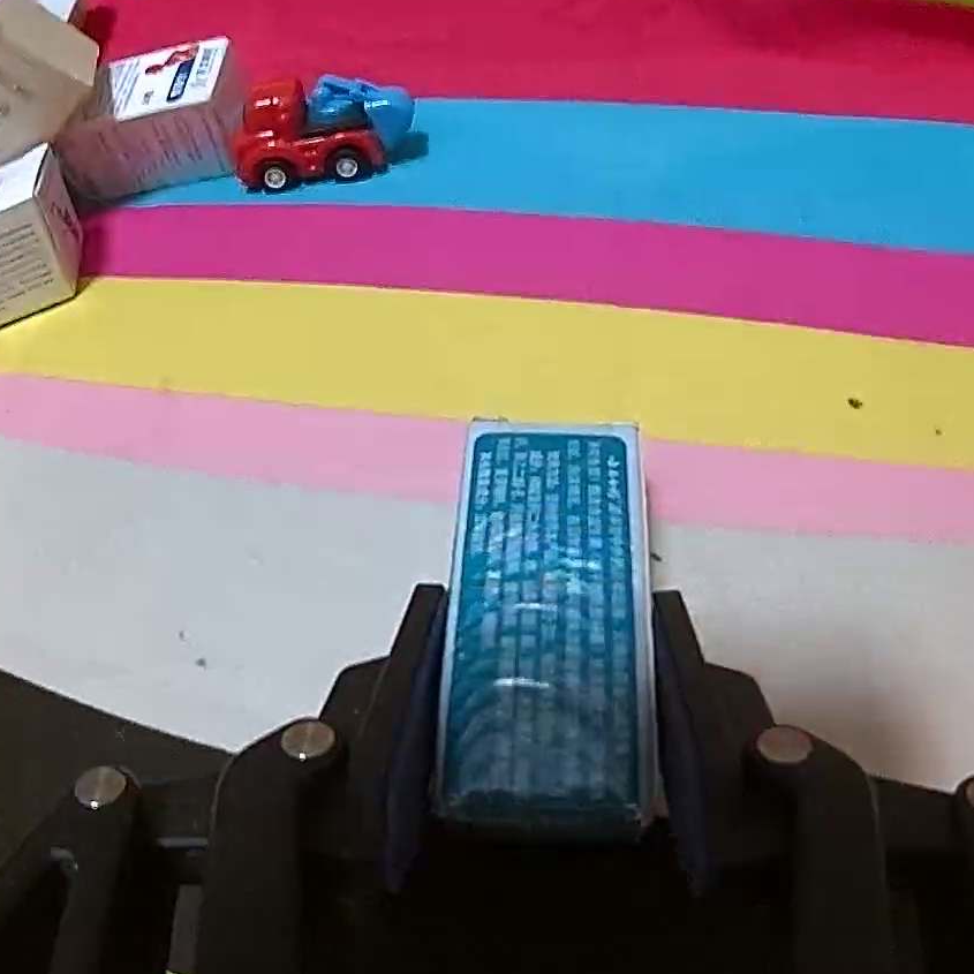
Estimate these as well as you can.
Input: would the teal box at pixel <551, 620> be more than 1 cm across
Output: yep
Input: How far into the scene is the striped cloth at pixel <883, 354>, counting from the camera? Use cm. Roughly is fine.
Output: 17
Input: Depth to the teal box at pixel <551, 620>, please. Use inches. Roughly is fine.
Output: 4
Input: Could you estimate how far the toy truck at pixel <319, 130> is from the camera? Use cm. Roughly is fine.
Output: 22
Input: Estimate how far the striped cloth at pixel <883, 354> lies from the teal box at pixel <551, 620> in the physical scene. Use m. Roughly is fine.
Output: 0.12
